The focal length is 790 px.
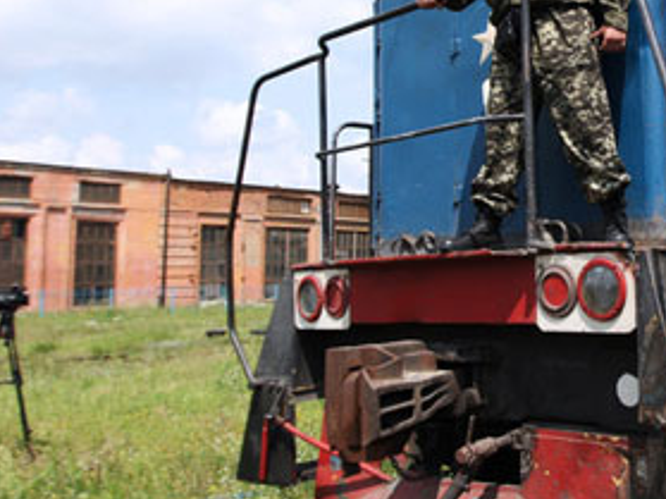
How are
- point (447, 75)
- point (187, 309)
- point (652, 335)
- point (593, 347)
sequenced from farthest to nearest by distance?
point (187, 309) > point (447, 75) > point (593, 347) > point (652, 335)

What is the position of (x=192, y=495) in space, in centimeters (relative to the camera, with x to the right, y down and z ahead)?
(-89, 160, 541)

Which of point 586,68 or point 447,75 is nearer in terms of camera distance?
point 586,68

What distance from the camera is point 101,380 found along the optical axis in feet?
39.6

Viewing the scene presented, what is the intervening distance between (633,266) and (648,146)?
83 cm

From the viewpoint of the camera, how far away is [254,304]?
30.3m

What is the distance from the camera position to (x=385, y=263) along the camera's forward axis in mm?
3392

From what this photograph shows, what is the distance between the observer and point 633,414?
278 centimetres

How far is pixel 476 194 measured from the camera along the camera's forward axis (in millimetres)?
3164

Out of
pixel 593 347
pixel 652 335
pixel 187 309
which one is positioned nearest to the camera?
pixel 652 335

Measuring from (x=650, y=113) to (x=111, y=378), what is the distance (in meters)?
10.5

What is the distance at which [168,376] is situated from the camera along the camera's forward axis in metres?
12.3

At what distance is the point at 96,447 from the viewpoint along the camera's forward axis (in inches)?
287

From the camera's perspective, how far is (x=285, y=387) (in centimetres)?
380

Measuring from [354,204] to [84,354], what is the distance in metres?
13.9

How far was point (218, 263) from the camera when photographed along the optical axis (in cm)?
3187

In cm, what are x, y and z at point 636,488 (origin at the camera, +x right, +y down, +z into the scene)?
(103, 81, 258)

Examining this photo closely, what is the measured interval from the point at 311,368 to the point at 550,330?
1.61 meters

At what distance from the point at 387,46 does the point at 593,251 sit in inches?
93.8

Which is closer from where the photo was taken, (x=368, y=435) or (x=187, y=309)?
(x=368, y=435)

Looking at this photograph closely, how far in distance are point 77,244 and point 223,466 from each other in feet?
79.5

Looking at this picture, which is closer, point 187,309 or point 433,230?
point 433,230

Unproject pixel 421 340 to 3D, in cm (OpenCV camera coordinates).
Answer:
(39, 40, 346)
